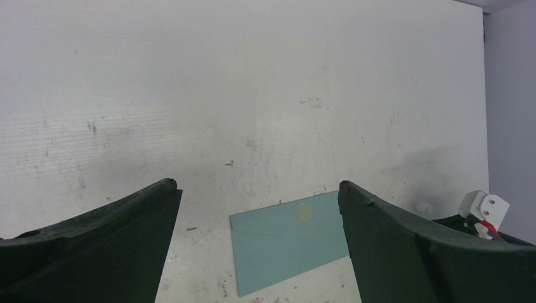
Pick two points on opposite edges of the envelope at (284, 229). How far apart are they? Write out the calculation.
True span ≈ 11.1 cm
Endpoints: (278, 204), (295, 275)
Span in pixels = sqrt((295 - 278)^2 + (275 - 204)^2) = 73 px
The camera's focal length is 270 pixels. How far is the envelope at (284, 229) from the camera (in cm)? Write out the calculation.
Depth = focal length * true span / span in pixels = 270 * 11.1 / 73 = 41.1 cm
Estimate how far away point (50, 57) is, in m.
0.263
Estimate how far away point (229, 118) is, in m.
0.349
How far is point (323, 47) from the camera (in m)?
0.417
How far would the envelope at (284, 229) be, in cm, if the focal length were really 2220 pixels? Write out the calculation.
Depth = focal length * true span / span in pixels = 2220 * 11.1 / 73 = 337.6 cm
